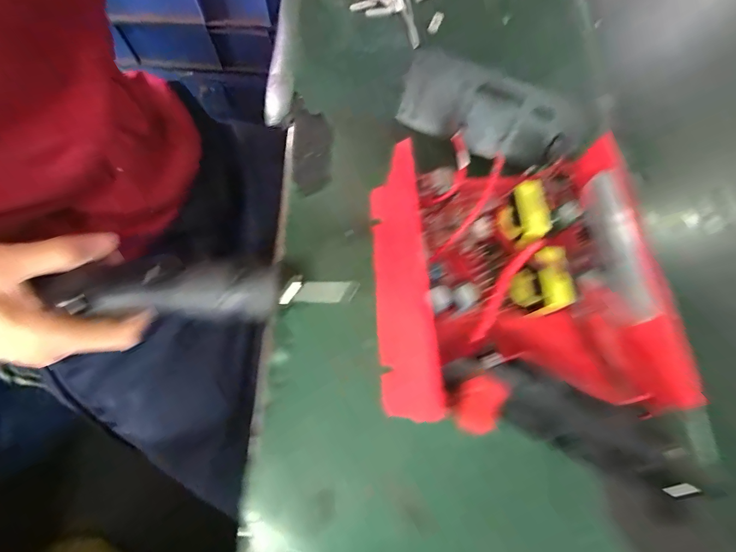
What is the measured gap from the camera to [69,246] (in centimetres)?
22.1

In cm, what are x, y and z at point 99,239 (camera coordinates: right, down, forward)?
(-18.0, -2.4, 23.2)

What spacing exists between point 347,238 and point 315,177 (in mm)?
59

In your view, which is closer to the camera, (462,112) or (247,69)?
(462,112)

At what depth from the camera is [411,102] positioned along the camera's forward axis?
286mm

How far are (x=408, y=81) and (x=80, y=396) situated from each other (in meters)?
0.431

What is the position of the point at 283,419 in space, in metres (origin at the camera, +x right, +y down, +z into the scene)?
(-0.053, 0.090, 0.218)

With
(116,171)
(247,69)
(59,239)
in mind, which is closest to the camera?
(59,239)

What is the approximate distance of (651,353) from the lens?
187mm

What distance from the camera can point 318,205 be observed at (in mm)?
272

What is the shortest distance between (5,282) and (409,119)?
292mm

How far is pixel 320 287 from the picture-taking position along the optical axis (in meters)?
0.219

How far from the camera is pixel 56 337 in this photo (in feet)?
0.713

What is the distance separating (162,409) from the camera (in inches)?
14.52

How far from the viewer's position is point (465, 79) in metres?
0.267

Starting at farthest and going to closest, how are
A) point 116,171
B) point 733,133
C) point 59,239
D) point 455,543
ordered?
point 733,133
point 116,171
point 59,239
point 455,543

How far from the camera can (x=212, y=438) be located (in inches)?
15.14

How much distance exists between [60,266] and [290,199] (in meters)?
0.154

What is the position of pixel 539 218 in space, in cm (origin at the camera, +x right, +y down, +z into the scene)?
(10.4, -3.5, 21.1)

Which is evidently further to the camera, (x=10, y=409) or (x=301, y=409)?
(x=10, y=409)

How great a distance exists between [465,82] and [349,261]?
0.164 metres

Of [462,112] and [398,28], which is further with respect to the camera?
[398,28]

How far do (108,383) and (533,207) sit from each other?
418mm
